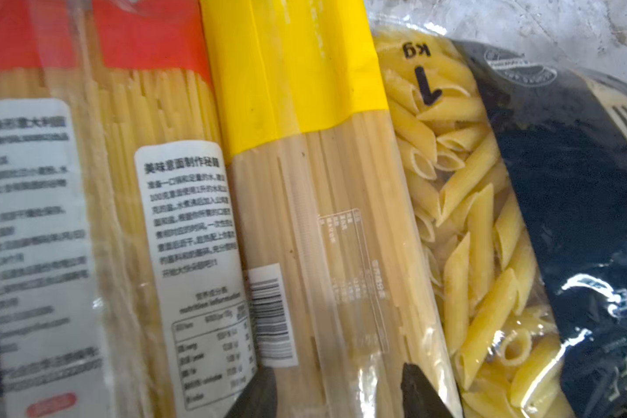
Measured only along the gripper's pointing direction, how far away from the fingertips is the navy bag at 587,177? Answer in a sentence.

Moving straight along its axis, the tool tip reaches the level of the navy bag at 587,177 after 7 cm.

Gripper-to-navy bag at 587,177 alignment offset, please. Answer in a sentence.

Lining up the fingers on the navy bag at 587,177 means moving them 11 cm right and 4 cm up.

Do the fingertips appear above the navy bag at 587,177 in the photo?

No.

